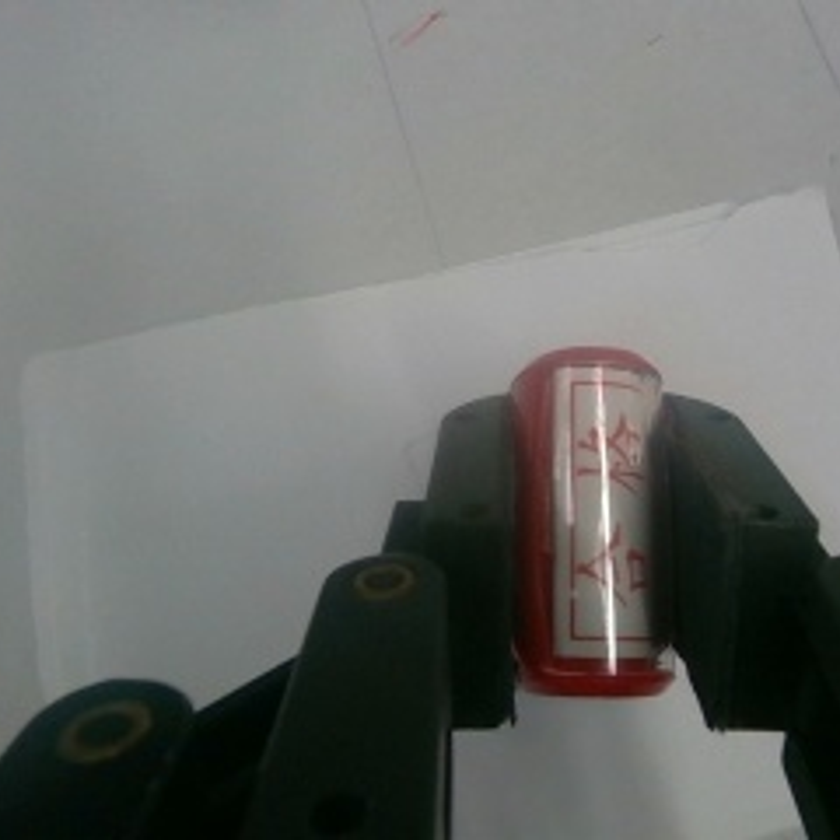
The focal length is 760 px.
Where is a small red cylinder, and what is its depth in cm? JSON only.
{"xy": [586, 393], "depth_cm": 10.0}
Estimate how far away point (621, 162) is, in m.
0.154
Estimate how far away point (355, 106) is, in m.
0.156
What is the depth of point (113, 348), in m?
0.140
